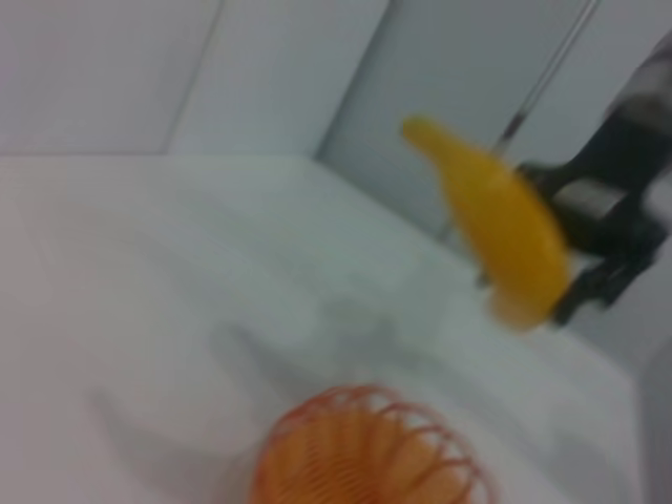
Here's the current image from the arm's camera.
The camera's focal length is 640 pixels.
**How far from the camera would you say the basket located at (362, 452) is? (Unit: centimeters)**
Approximately 38.2 centimeters

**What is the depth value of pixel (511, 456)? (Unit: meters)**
Approximately 0.507 meters

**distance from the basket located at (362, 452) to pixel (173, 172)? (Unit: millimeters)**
Approximately 415 millimeters

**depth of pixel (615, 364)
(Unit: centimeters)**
Approximately 84.3 centimeters

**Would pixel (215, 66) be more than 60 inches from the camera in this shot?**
No

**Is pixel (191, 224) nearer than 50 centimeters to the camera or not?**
No

